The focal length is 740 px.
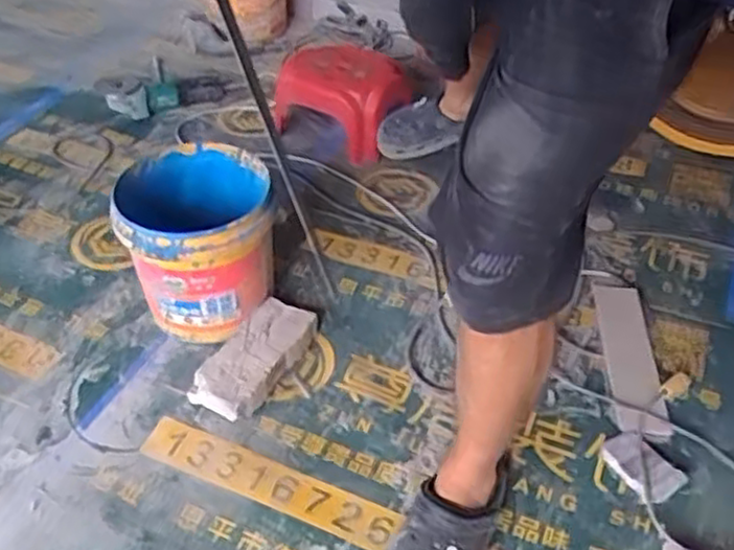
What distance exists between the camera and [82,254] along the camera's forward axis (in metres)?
1.366

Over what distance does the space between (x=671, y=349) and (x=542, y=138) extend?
2.415 ft

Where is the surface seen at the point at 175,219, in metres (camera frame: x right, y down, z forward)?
(-0.305, -0.089, 1.183)

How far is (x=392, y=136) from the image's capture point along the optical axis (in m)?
1.407

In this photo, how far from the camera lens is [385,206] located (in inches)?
57.91

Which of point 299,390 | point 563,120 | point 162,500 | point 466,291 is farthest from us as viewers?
point 299,390

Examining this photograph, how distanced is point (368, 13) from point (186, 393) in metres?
1.290

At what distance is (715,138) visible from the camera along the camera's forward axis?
1468 millimetres

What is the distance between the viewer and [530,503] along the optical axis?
3.321 ft

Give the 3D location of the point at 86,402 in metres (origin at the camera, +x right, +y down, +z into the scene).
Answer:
(-0.426, 0.193, 1.128)

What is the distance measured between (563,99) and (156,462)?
76.6cm

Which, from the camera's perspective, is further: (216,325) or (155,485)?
(216,325)

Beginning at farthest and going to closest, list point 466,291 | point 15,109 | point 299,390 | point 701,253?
point 15,109 → point 701,253 → point 299,390 → point 466,291

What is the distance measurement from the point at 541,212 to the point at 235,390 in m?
0.616

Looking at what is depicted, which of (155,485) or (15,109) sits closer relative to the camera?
(155,485)

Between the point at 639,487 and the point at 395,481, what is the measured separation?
32.9 centimetres

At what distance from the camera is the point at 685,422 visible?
3.617 feet

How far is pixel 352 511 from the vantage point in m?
0.988

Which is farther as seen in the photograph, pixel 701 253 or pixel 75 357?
pixel 701 253

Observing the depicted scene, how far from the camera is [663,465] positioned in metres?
1.022

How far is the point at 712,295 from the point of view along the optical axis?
128.3cm

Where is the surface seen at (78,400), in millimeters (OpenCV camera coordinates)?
(-436, 191, 1125)

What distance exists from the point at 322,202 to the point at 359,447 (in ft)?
1.856
